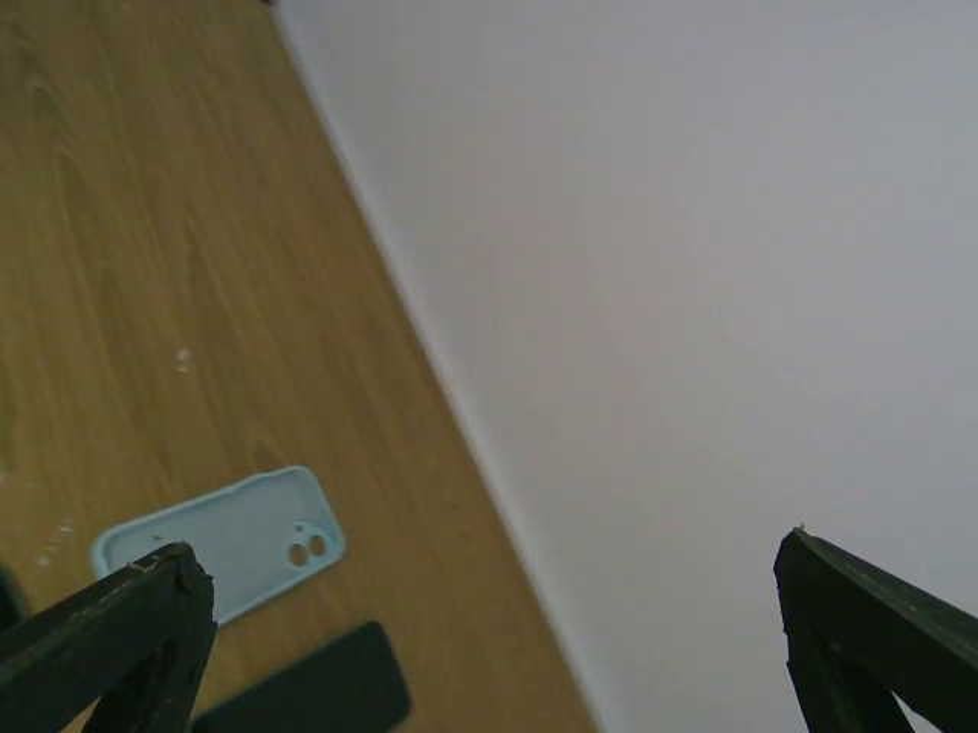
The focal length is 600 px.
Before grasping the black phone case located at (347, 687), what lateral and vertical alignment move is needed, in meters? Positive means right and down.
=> (-0.095, 0.290)
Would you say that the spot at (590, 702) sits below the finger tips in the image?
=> yes
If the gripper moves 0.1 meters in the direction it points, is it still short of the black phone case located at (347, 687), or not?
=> yes
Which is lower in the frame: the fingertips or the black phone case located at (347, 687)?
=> the black phone case located at (347, 687)
